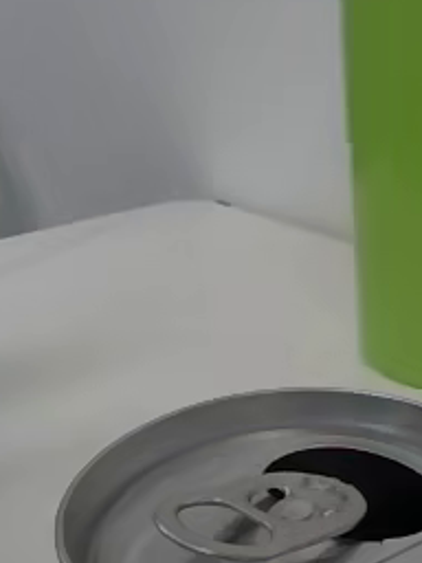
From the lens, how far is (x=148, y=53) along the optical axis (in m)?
1.012

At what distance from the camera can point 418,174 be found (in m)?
0.445

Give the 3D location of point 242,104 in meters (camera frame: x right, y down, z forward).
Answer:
(0.033, -0.167, 0.873)

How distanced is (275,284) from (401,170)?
0.242m

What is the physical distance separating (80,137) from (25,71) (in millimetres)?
177

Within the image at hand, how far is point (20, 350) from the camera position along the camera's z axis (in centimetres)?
60.6

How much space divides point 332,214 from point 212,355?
275mm

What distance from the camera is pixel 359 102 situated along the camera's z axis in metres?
0.464

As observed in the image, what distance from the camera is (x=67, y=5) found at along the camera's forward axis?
1158 mm

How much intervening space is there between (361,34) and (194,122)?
52.0cm

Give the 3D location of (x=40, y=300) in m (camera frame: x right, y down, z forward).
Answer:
(-0.133, 0.017, 0.709)

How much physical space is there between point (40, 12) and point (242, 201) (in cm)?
48.6

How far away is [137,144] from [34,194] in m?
0.406

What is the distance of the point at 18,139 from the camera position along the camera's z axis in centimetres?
143.8

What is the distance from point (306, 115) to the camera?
78.8 centimetres

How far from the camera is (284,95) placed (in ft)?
2.653

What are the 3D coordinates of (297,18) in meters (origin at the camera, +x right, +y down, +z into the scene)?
(0.075, -0.217, 0.766)

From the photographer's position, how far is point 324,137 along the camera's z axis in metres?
0.775
